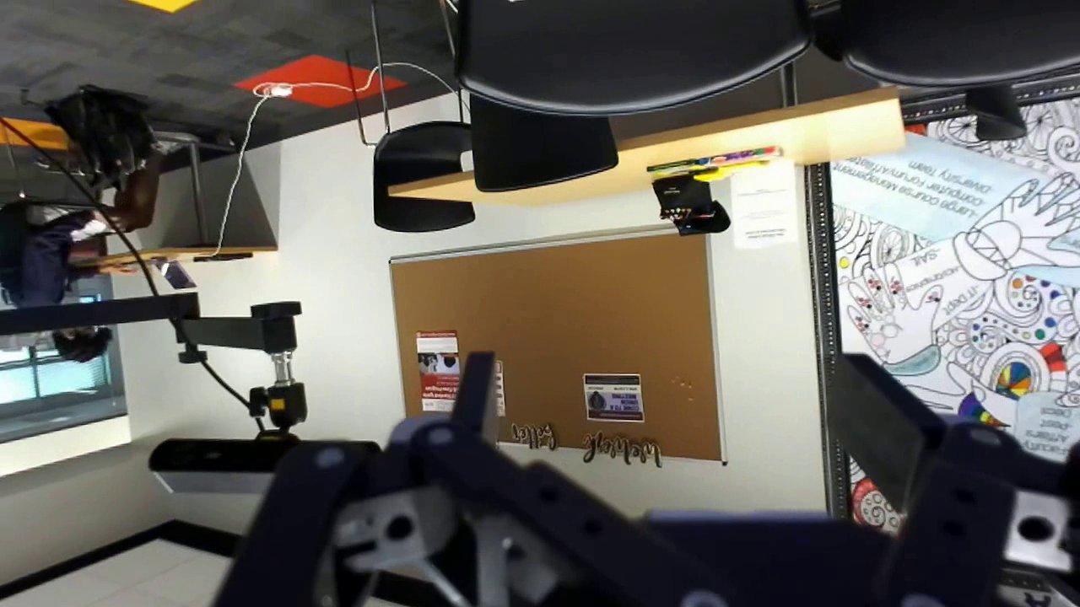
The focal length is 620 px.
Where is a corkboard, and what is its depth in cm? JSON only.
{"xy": [548, 320], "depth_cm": 303.1}
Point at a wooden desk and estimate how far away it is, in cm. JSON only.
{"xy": [810, 126], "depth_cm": 157.9}
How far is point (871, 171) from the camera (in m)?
2.220
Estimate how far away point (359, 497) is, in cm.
10.6
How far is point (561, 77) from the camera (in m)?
0.859
